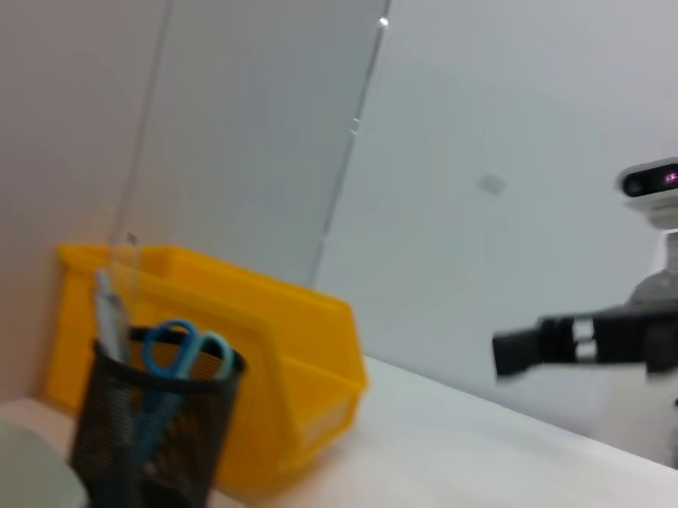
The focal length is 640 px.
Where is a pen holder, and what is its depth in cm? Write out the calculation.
Pixel: (160, 434)
Edge pixels: (83, 408), (223, 445)
Size in pixels = sqrt((223 - 83)^2 + (445 - 408)^2) = 145 px
Physical size ≈ 7.4 cm
Distance from the camera = focal length * physical size / size in pixels = 640 * 7.4 / 145 = 32.7 cm
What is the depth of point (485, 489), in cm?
54.4
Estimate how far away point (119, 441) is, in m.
0.322
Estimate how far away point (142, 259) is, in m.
0.549
